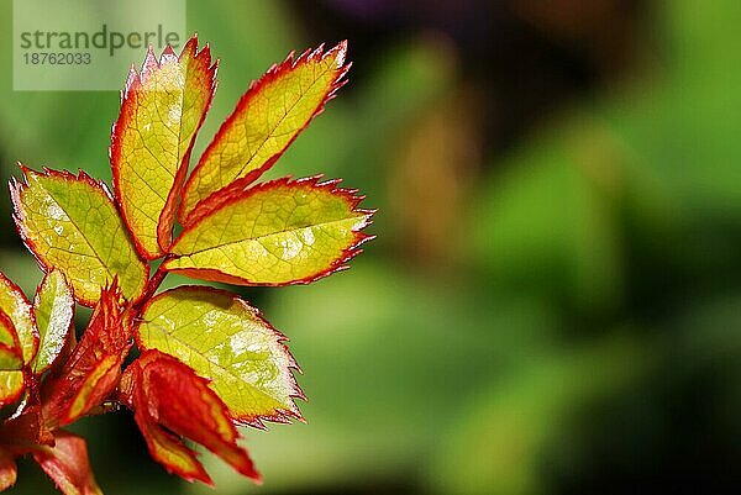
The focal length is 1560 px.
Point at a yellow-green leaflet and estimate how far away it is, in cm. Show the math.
Location: (158, 141)
Opposite edges: (141, 252), (193, 37)
Span in pixels = √((193 − 141)² + (252 − 37)²) = 221 px
Actual span ≈ 2.2 cm
Distance from the camera = focal length × actual span ÷ span in pixels = 1560 × 2.2 ÷ 221 = 15.5 cm
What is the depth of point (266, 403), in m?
0.15
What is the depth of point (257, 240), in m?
0.15
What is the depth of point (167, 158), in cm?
15.5
